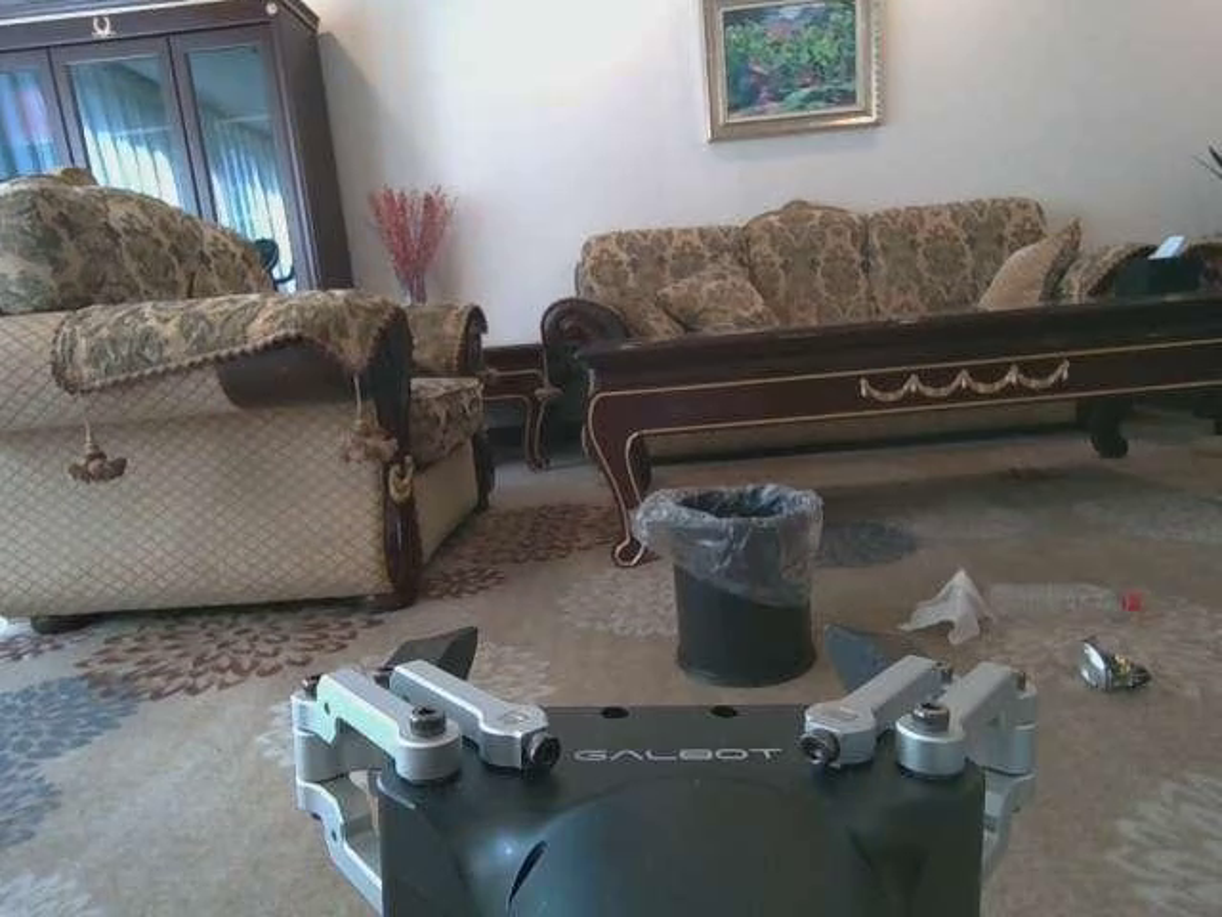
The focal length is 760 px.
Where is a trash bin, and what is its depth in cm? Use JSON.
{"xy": [739, 545], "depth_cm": 111.9}
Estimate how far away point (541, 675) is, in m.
1.28
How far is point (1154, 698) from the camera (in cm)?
102.2
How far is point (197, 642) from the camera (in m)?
1.56
